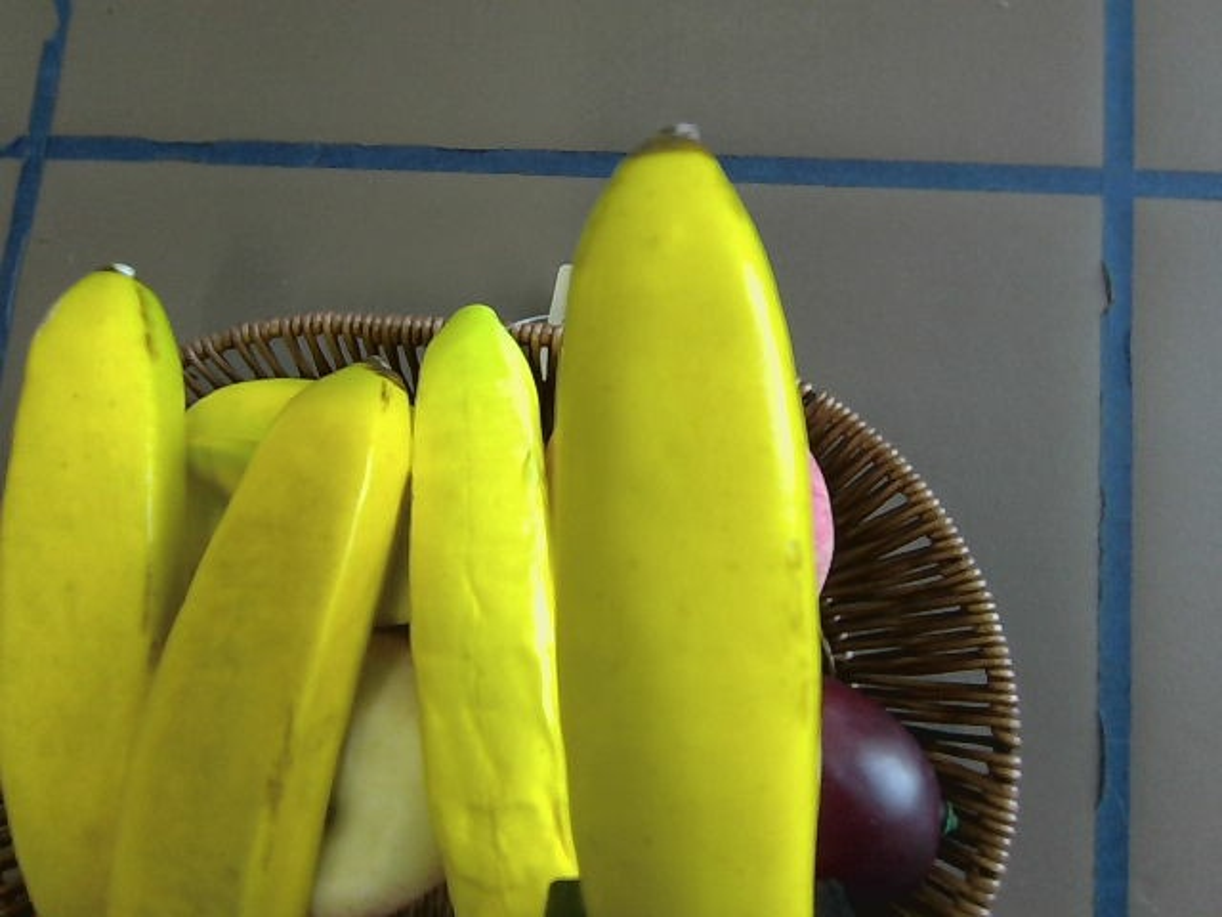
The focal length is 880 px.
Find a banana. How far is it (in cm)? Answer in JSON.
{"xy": [680, 476], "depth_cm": 9.6}
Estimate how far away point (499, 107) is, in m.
0.327
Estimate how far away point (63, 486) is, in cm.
20.5
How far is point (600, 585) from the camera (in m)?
0.098
